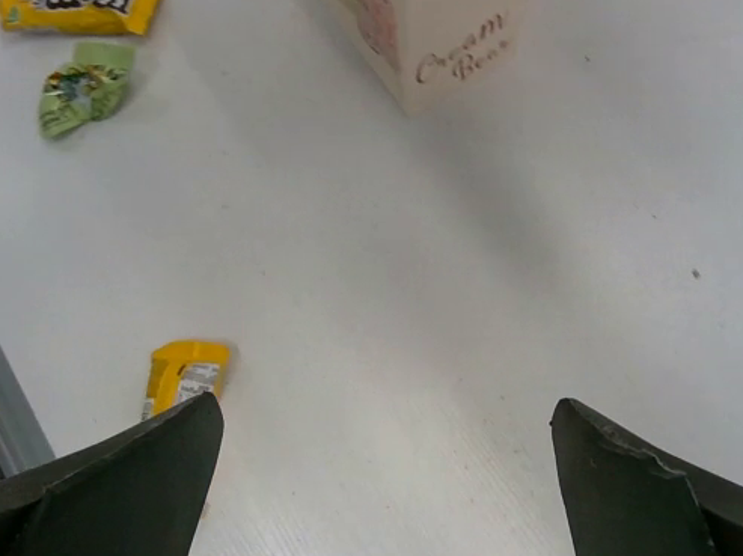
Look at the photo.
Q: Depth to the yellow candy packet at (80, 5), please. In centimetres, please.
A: about 49.3cm
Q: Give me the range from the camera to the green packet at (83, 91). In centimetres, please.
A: about 48.0cm
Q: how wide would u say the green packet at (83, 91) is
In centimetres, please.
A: about 6.0cm
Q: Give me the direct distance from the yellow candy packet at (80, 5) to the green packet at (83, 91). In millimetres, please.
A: about 80mm
